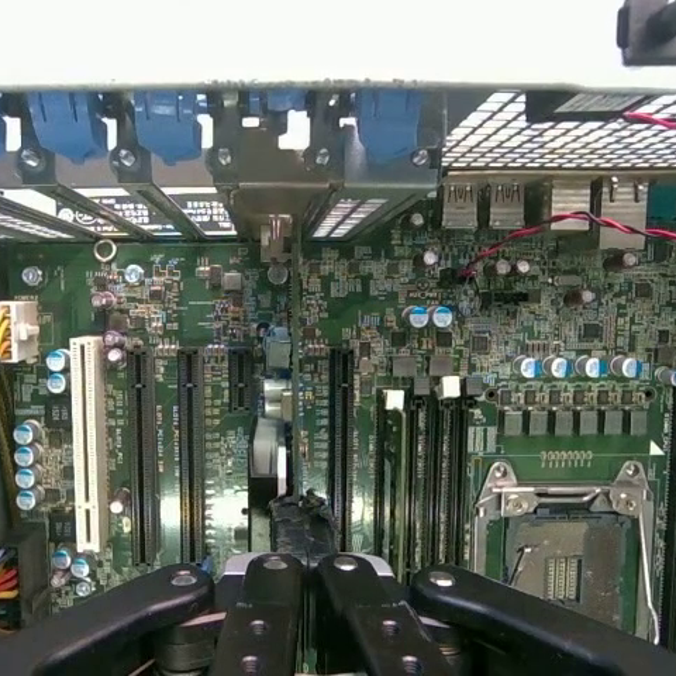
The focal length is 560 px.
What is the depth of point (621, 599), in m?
0.234
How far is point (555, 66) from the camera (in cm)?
7.5
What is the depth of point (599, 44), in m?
0.075
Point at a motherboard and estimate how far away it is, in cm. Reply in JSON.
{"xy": [473, 416], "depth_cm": 22.9}
